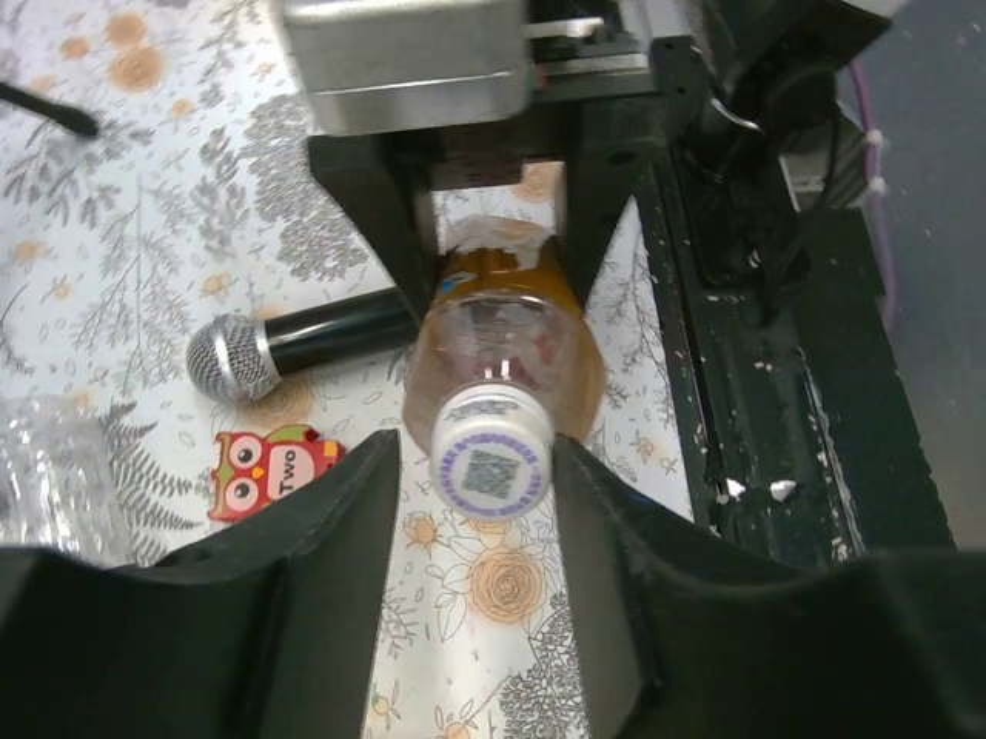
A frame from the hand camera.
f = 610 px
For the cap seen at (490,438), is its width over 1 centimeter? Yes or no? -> Yes
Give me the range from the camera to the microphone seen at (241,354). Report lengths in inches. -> Roughly 12.5 inches.
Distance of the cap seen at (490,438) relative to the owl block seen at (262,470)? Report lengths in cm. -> 23.0 centimeters or so.
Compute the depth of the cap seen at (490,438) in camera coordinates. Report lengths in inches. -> Approximately 5.4 inches.
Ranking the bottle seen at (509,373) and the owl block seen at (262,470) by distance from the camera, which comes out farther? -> The owl block is more distant.
